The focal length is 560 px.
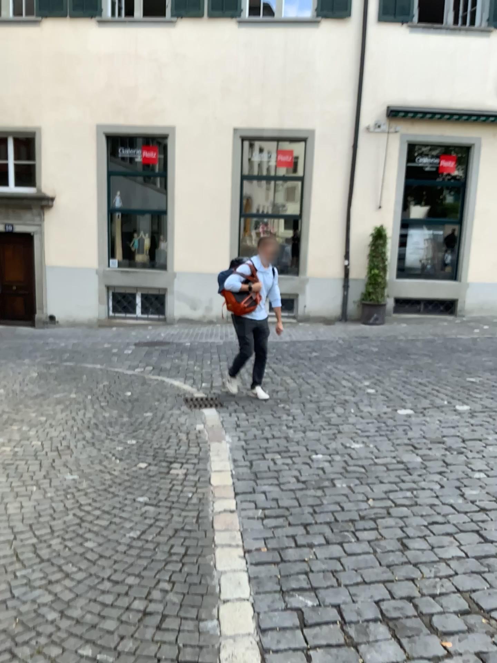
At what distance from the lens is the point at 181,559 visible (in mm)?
2682

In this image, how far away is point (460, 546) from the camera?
9.03ft

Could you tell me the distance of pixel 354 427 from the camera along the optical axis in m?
4.78

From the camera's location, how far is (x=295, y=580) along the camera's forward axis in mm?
2482

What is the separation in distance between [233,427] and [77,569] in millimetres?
2390

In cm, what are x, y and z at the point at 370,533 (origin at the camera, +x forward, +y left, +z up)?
(290, -63, -106)

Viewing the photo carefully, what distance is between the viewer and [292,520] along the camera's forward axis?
3.08 metres

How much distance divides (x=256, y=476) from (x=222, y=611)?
1492 millimetres

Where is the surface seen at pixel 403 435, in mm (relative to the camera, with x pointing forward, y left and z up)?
(4520, -1254, -858)

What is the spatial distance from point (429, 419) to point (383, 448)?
2.92 ft

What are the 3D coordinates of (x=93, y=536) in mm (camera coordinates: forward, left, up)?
(2895, 814, -1075)

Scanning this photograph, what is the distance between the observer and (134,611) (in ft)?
7.44

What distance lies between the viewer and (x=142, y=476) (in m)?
3.73

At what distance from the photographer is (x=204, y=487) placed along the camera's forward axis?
11.7ft

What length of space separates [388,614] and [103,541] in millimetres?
1441

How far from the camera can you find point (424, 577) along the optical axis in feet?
8.17
